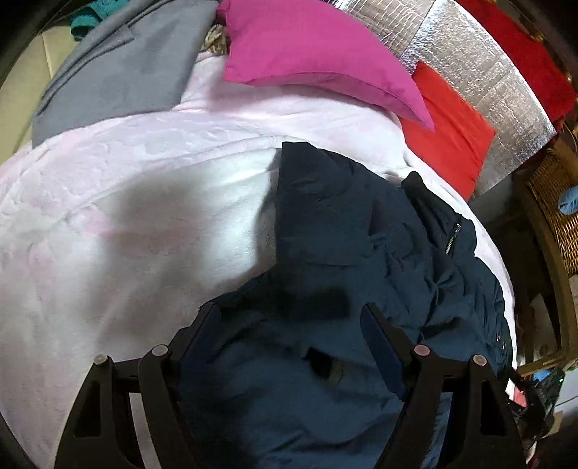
Please identify which of pixel (474, 200) and the pale pink blanket at (126, 217) is nearest the camera.

the pale pink blanket at (126, 217)

Please identify which of the red pillow at (448, 141) and the dark navy padded jacket at (354, 245) is nearest the camera.

the dark navy padded jacket

Please identify which of pixel (149, 152) and pixel (153, 240) is nearest the camera.

pixel (153, 240)

Please identify which of pixel (416, 279) and pixel (140, 248) is nearest the camera.

pixel (140, 248)

Please identify which of pixel (269, 392) and pixel (444, 318) is nearest the camera.

pixel (269, 392)

Measure how far pixel (269, 392) and the red pillow at (448, 141) are from each other.

about 785 millimetres

